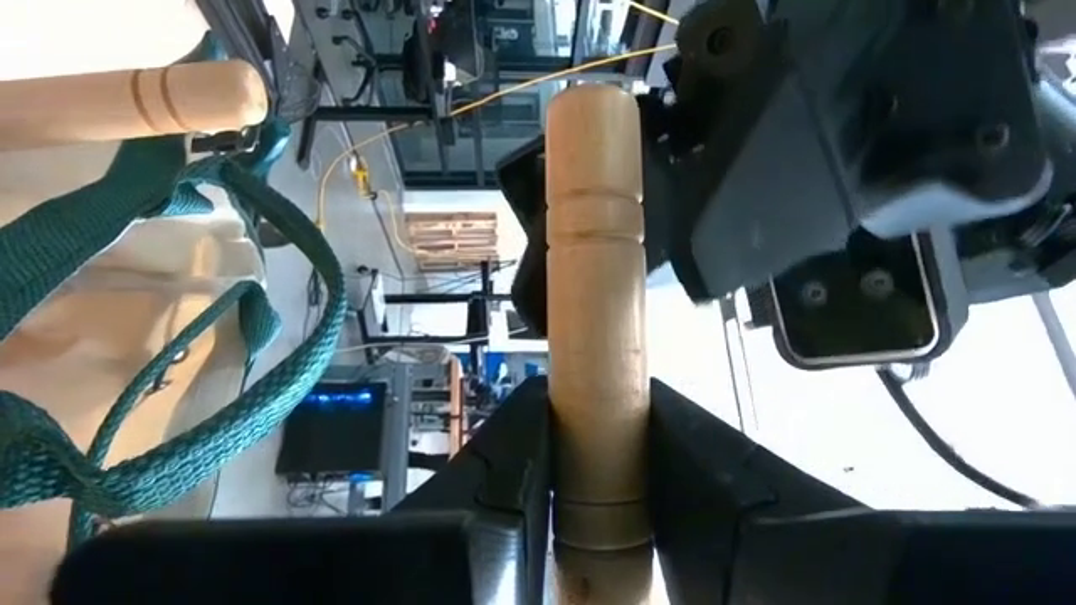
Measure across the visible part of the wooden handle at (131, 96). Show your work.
Physical span ≈ 1.6 cm
Opposite edges: (129, 72), (135, 137)
Span in pixels = sqrt((135 - 129)^2 + (137 - 72)^2) = 65 px
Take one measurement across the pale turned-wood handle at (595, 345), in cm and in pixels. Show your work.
Physical span ≈ 1.5 cm
Opposite edges: (550, 346), (644, 344)
Span in pixels = sqrt((644 - 550)^2 + (346 - 344)^2) = 94 px
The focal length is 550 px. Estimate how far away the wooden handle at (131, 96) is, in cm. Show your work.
Distance from the camera = focal length * physical span / span in pixels = 550 * 1.6 / 65 = 13.5 cm
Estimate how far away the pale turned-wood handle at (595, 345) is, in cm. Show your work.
Distance from the camera = focal length * physical span / span in pixels = 550 * 1.5 / 94 = 8.8 cm
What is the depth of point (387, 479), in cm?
265.3
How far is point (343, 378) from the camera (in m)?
2.87
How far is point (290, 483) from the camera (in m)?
2.70
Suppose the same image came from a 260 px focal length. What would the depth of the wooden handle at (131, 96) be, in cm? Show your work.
Distance from the camera = focal length * physical span / span in pixels = 260 * 1.6 / 65 = 6.4 cm
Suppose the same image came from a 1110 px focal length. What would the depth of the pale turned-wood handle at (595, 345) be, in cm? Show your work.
Distance from the camera = focal length * physical span / span in pixels = 1110 * 1.5 / 94 = 17.7 cm
